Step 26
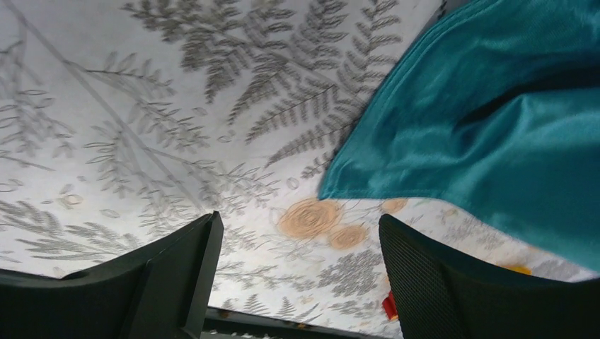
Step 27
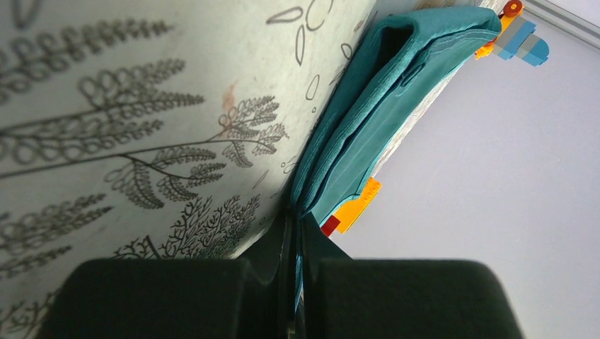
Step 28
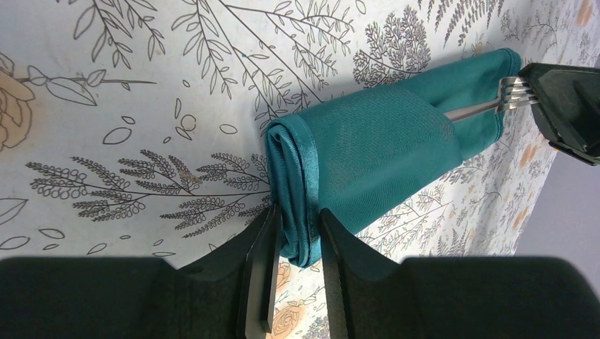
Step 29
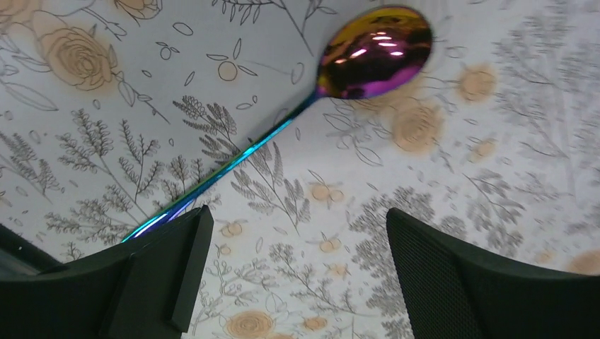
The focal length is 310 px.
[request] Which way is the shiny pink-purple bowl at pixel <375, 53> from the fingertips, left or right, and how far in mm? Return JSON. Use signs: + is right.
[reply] {"right_mm": 36}
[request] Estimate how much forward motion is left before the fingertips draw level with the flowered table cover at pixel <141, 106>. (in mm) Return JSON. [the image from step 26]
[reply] {"value_mm": 10}
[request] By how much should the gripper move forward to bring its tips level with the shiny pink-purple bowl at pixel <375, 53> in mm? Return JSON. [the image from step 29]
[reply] {"value_mm": 50}
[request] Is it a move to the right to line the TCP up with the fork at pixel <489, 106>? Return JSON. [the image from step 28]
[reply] {"value": true}
